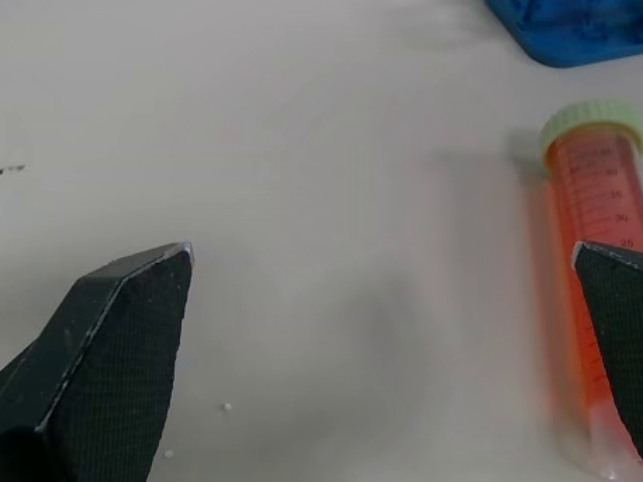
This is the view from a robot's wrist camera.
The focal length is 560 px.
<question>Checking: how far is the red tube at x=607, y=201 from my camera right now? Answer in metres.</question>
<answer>That's 0.169 m.</answer>
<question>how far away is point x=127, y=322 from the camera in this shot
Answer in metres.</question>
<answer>0.075 m from the camera.</answer>
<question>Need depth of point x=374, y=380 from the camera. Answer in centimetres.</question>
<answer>Its depth is about 15.2 cm.</answer>
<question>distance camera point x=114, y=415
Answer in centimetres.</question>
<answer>Around 7.0 cm.</answer>
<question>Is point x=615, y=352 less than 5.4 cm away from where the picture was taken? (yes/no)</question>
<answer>No.</answer>
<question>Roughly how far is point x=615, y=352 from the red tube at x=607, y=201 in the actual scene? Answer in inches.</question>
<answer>My estimate is 3.7 in.</answer>
